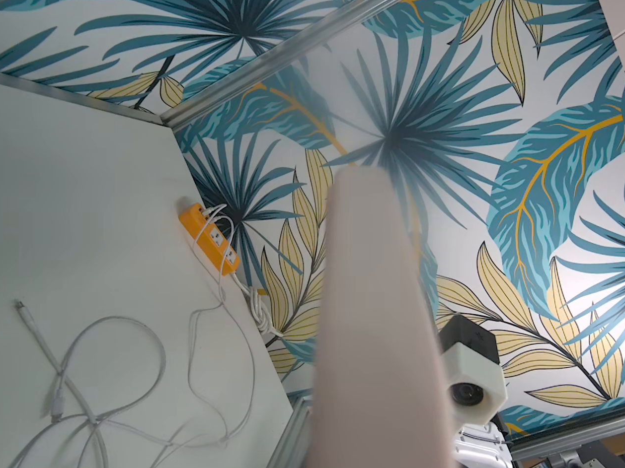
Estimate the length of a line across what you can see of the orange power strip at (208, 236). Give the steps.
True size ~ 15.8 cm
Opposite edges: (188, 209), (234, 271)
Apparent size = sqrt((234 - 188)**2 + (271 - 209)**2) = 77 px
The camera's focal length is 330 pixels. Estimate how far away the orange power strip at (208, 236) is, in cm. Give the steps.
Distance from the camera = focal length * true size / apparent size = 330 * 15.8 / 77 = 67.7 cm
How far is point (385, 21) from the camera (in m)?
0.732
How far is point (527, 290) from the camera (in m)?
0.760
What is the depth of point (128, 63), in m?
0.584
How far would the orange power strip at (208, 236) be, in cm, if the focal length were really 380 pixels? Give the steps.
Distance from the camera = focal length * true size / apparent size = 380 * 15.8 / 77 = 78.0 cm
